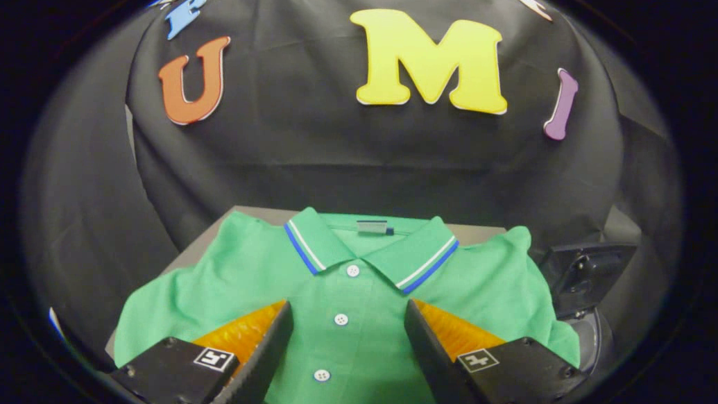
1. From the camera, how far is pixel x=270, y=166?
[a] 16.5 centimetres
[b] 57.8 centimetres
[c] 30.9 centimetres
b
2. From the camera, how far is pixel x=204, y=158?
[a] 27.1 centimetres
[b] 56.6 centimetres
b
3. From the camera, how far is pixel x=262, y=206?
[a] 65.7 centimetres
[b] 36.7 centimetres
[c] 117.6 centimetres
a
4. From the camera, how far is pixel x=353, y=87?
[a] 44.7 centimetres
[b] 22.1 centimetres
a
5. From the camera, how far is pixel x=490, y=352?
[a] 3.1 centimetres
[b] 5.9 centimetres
b
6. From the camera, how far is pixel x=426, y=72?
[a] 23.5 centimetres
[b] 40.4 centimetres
b
